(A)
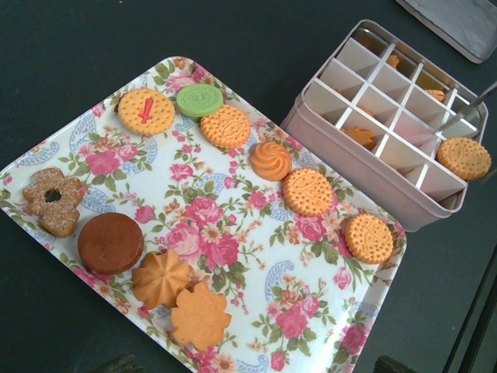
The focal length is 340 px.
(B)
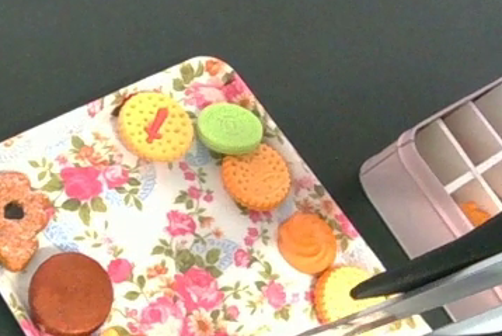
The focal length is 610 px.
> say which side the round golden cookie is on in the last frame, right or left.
left
